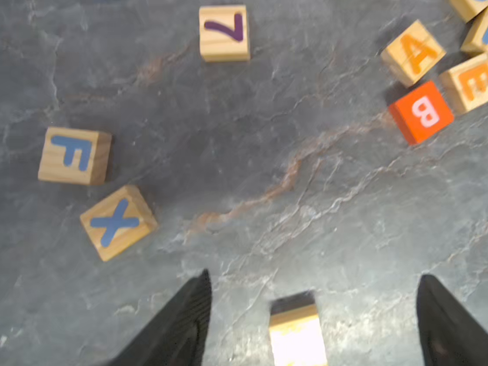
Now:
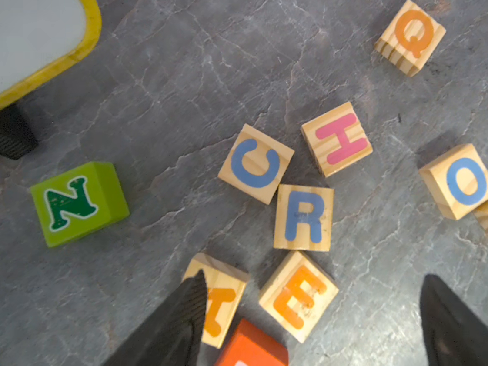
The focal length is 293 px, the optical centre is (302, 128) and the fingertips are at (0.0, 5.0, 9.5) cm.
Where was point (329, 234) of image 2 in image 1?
out of view
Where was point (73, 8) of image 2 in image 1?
out of view
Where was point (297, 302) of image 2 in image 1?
[474, 84]
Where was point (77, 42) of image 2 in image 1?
out of view
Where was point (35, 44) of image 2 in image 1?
out of view
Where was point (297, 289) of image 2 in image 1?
[478, 76]
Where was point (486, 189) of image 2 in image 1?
out of view
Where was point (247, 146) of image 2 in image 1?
out of view
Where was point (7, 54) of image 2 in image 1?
out of view
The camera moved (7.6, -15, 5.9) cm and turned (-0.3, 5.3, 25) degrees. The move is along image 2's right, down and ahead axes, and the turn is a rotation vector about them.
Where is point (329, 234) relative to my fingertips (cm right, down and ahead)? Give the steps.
Same point in image 1: out of view, so can't triangulate
Depth by eye ≈ 15.0 cm
Right of the camera ≈ 1.3 cm
Down from the camera ≈ 5.1 cm
Offset = (right, down, depth) - fingertips = (1.3, 5.1, 15.0) - (0.0, 5.0, 9.5) = (1.3, 0.1, 5.5) cm
Between the fingers? no
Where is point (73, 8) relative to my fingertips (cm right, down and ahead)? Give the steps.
Same point in image 1: out of view, so can't triangulate
Depth by eye ≈ 13.2 cm
Right of the camera ≈ -10.4 cm
Down from the camera ≈ -5.1 cm
Offset = (right, down, depth) - fingertips = (-10.4, -5.1, 13.2) - (0.0, 5.0, 9.5) = (-10.4, -10.1, 3.7) cm
Between the fingers? no
